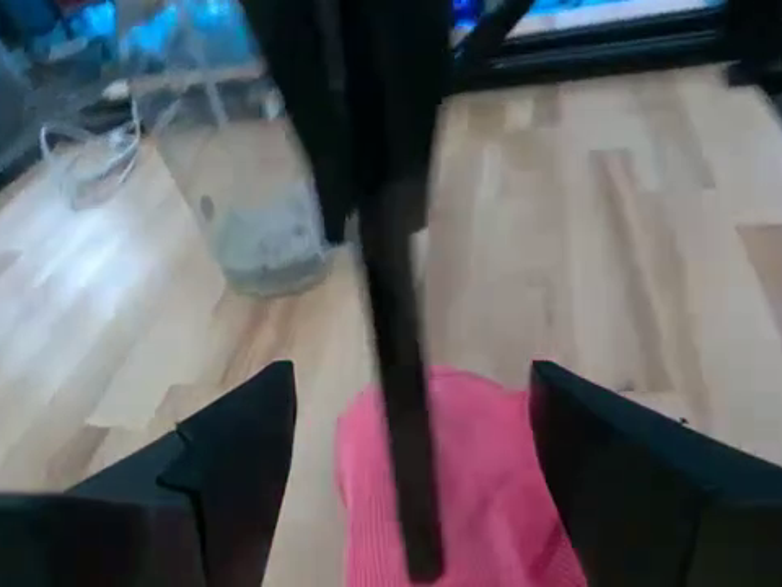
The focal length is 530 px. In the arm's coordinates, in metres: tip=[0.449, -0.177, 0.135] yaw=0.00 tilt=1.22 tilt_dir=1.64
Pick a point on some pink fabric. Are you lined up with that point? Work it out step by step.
Pink fabric: at (505, 543)
Going straight down, the gripper lands at: (416, 391)
Gap right in the picture ≈ 0.018 m
Gap up in the picture ≈ 0.005 m, after correcting for the viewing angle (in raw pixels, the point is below the landing spot)
Picture right, in the arm's axes = (cos(yaw), sin(yaw)) = (cos(0.00), sin(0.00)) = (1.000, 0.000)
Picture up, in the arm's axes = (-sin(yaw), cos(yaw)) = (0.000, 1.000)
Move = gap right × picture right + gap up × picture up = 0.018 × (1.000, 0.000) + 0.005 × (0.000, 1.000) = (0.018, 0.005) m
New position = tip + move = (0.449, -0.177) + (0.018, 0.005) = (0.467, -0.172) m
Distance to move = √(0.018² + 0.005²) = 0.019 m
Lined up (within 0.02 m)? 0.019 < 0.02, so yes
